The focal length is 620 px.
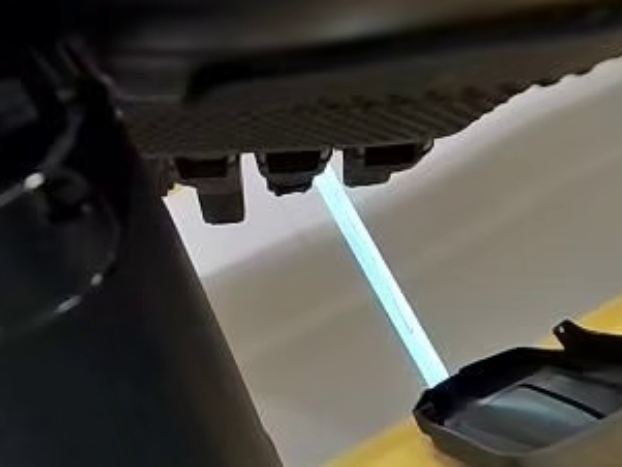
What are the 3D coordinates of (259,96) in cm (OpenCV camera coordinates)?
(-0.7, -1.7, 8.2)

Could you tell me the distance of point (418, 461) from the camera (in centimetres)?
53.1

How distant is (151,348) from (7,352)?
0.015 meters

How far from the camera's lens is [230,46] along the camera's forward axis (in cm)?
8.2

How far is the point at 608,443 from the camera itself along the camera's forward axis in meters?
0.351

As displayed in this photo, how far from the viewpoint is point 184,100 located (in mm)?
75

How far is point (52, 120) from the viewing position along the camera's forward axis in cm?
5.9

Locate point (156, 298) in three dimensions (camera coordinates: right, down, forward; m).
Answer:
(-0.016, 0.007, 0.065)

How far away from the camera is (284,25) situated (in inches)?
3.22

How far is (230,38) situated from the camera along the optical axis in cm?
8.2

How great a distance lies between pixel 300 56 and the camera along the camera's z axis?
8.2cm

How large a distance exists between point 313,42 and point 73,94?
3.3 centimetres

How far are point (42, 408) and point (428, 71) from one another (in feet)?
0.205

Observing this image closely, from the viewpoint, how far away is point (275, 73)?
0.081m

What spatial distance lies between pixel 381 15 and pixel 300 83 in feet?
0.040

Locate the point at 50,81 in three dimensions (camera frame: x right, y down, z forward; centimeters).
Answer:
(-2.5, -1.5, 5.9)

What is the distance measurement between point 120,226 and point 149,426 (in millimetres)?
22
